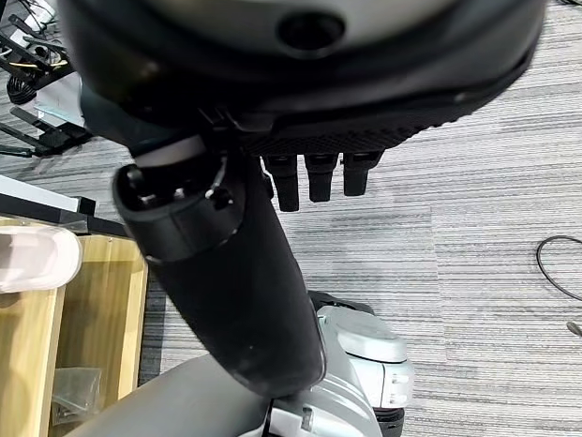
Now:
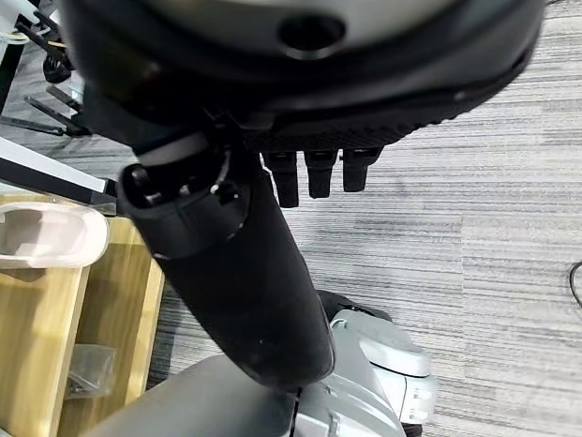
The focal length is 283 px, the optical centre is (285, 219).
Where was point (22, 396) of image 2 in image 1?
[6, 423]
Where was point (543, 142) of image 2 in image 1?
[499, 130]
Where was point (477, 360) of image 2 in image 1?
[457, 342]
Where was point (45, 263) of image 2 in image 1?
[18, 286]
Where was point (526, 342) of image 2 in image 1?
[501, 321]
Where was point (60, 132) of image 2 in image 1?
[28, 153]
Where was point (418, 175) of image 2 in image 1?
[387, 170]
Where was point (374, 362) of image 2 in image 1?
[350, 352]
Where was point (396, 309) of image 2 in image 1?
[377, 301]
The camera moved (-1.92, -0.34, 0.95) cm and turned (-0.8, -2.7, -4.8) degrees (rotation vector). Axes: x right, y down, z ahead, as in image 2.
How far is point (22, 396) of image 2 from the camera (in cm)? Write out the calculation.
In image 1: (6, 423)
Lens distortion: too large to triangulate
Depth by eye: about 39.4 cm
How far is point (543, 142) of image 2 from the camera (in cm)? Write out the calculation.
In image 1: (499, 130)
Lens distortion: small
Corrected for the turn = (499, 130) rotated by (0.8, 2.7, 4.8) degrees = (529, 142)
Disparity in x = 529 - 543 = -14 px
Pixels from centre = 529 - 285 = 244 px
Depth = (focal length * move right - pixels from centre * move ahead) / disparity = (283 * (-1.92) - 244 * 0.95) / (-14) = (-543.36 - 231.8) / (-14) = -775.16 / (-14) = 55.4 cm
